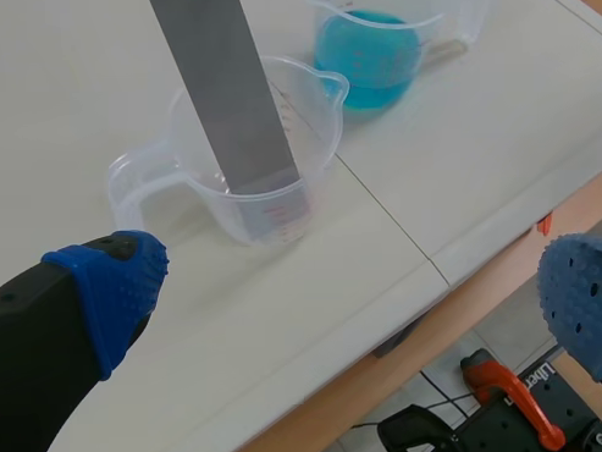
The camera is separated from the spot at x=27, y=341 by 75mm.
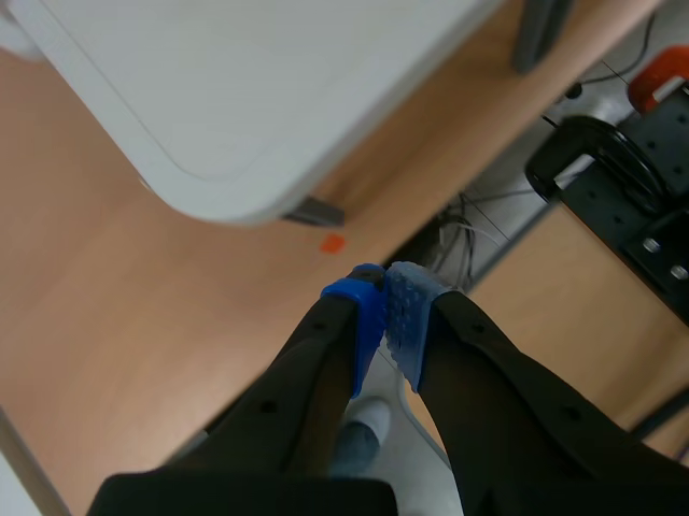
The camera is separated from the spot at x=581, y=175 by 366mm.
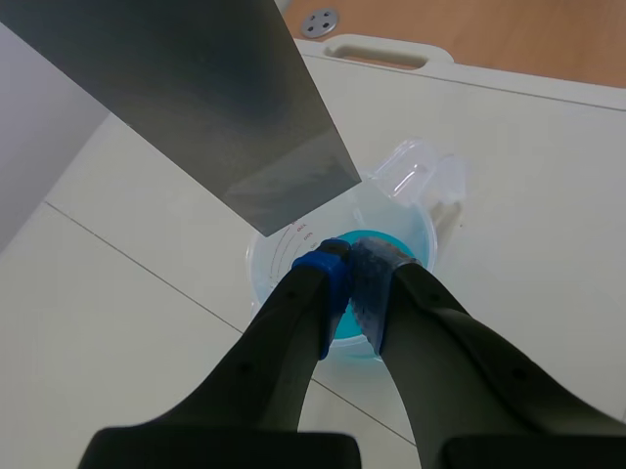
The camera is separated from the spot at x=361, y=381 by 244mm.
